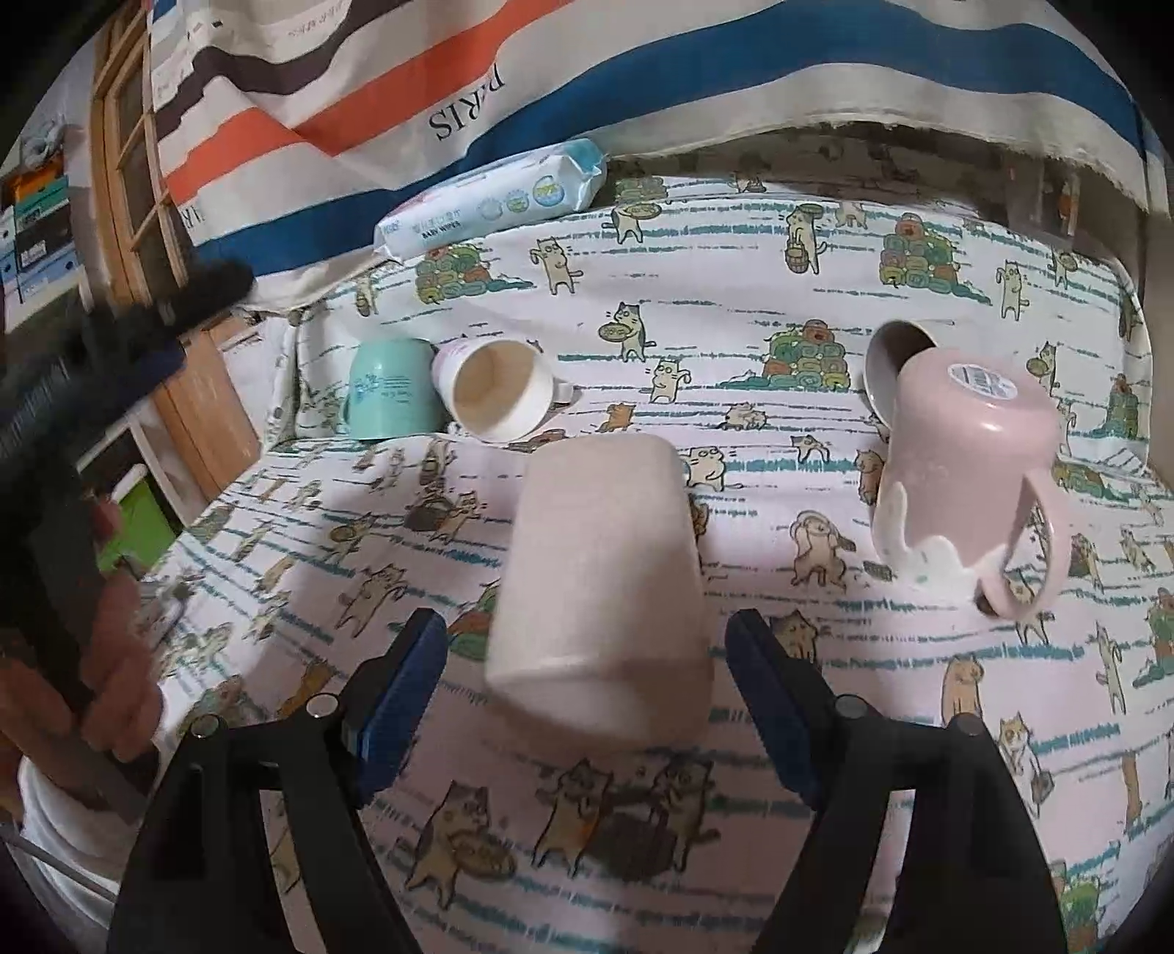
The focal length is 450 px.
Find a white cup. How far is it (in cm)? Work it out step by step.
Pixel: (500, 391)
Opposite edges: (452, 417), (536, 348)
Size in pixels = √((536 - 452)² + (417 - 348)²) = 109 px
True size ≈ 8.0 cm
Depth = focal length · true size / size in pixels = 450 · 8.0 / 109 = 33.0 cm
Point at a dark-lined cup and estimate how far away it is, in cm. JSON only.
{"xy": [891, 360], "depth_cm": 26.7}
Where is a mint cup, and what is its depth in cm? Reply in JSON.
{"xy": [389, 401], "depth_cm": 35.6}
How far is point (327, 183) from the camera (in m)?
0.322
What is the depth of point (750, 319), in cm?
32.2
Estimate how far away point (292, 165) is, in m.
0.286
